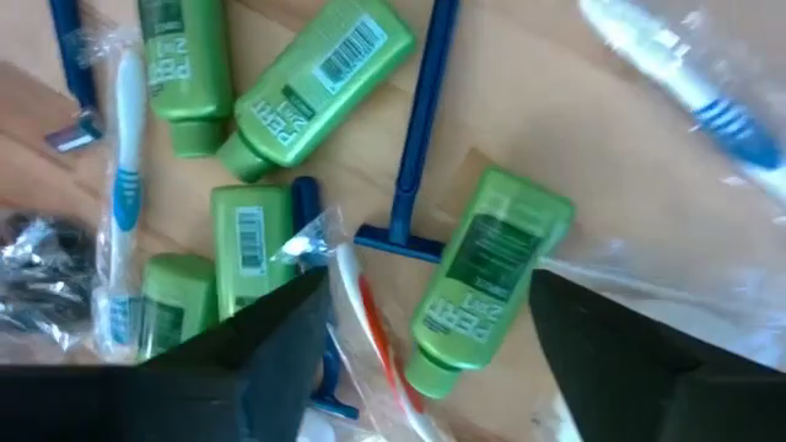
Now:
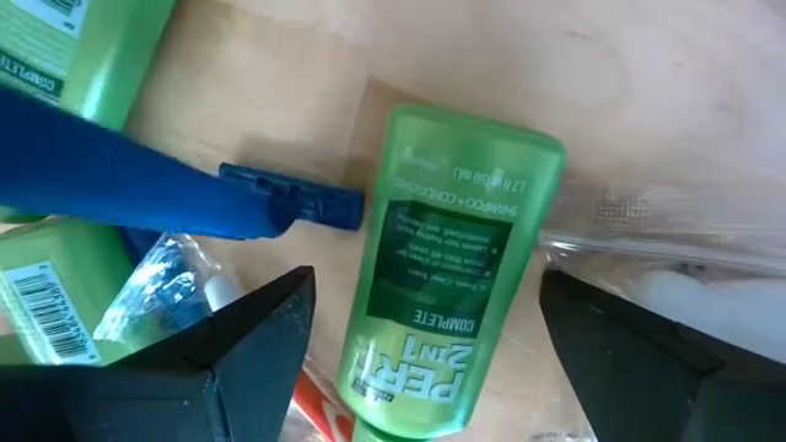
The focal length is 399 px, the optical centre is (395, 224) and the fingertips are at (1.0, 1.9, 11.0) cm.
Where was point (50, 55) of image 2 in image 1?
[316, 100]
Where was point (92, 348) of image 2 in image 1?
[264, 266]
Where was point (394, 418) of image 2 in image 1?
[445, 347]
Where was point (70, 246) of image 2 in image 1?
[272, 202]
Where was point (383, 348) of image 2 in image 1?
[451, 298]
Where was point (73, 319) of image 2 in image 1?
[261, 245]
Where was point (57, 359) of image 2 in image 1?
[241, 267]
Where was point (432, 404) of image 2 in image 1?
[471, 341]
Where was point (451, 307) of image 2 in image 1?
[498, 279]
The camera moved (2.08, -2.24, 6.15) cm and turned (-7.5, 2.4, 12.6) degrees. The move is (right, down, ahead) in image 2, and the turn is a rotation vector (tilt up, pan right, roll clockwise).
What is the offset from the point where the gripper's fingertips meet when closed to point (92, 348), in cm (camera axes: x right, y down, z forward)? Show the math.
Same point in image 1: (264, 266)
Lens distortion: small
With the camera's turn undone = (264, 266) rotated by (7.5, -2.4, -12.6) degrees = (253, 244)
Shift in x = 253 - 92 = 161 px
Pixels from centre = 253 - 395 = -142 px
Depth = (focal length * move right - pixels from centre * move ahead) / shift = (399 * 2.08 - (-142) * 6.15) / 161 = (829.92 - (-873.3)) / 161 = 1703.22 / 161 = 10.6 cm
Right of the camera ≈ -8.2 cm
Down from the camera ≈ 3.3 cm
Offset = (right, down, depth) - fingertips = (-8.2, 3.3, 10.6) - (1.0, 1.9, 11.0) = (-9.2, 1.4, -0.4) cm
Between the fingers? no
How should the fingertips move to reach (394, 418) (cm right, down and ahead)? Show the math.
Same point in image 1: (445, 347)
Lens distortion: small
With the camera's turn undone = (445, 347) rotated by (7.5, -2.4, -12.6) degrees = (446, 280)
Shift in y = 280 - 418 = -138 px
Pixels from centre = 280 - 224 = 56 px
Depth = (focal length * move down - pixels from centre * move ahead) / shift = (399 * (-2.24) - 56 * 6.15) / (-138) = (-893.76 - 344.4) / (-138) = -1238.16 / (-138) = 9.0 cm
Right of the camera = (x - centre x) * depth / focal length = (394 - 395) * 9.0 / 399 = 0.0 cm
Down from the camera = (y - centre y) * depth / focal length = (418 - 224) * 9.0 / 399 = 4.4 cm
Offset = (right, down, depth) - fingertips = (0.0, 4.4, 9.0) - (1.0, 1.9, 11.0) = (-1.0, 2.5, -2.0) cm
Between the fingers? maybe
